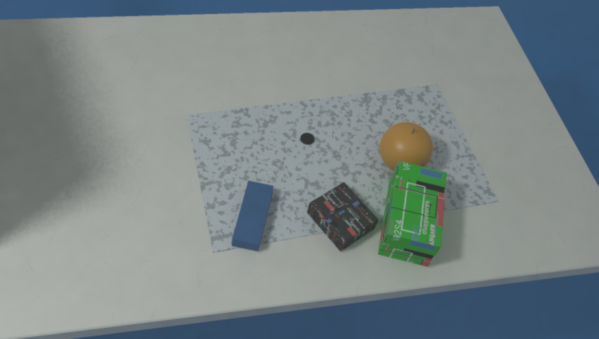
the coin at (307,138) depth (from camera) (meters) ... 0.943
the spot at (376,187) depth (from camera) (meters) ... 0.904
the block at (252,216) depth (from camera) (meters) ... 0.825
the box at (342,216) depth (from camera) (meters) ... 0.830
